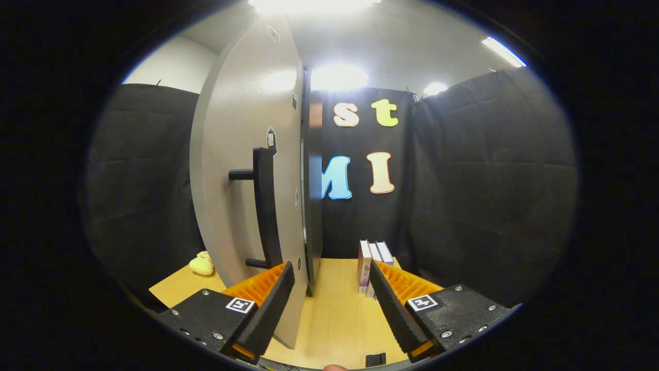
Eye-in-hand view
- Less than 30 cm from the camera: is that where the yellow soft toy is? Write 'N/A' for anything that's not in the picture.
- No
- Which of these is closer to the viewer: the wooden table at (x=334, y=309) or the surface at (x=417, y=109)? Write 'N/A' for anything that's not in the picture.
- The wooden table at (x=334, y=309)
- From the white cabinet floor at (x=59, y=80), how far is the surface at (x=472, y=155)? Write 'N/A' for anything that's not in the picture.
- N/A
